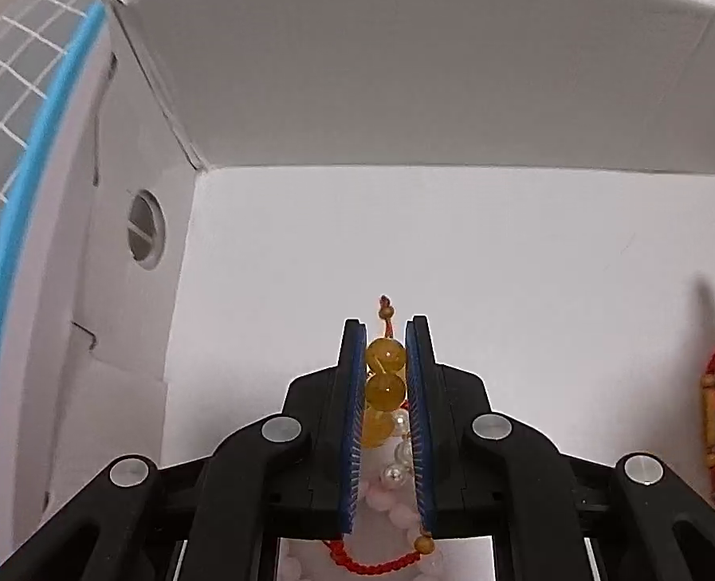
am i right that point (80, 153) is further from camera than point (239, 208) nope
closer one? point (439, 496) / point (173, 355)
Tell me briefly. Point (439, 496).
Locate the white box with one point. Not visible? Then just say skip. (465, 73)
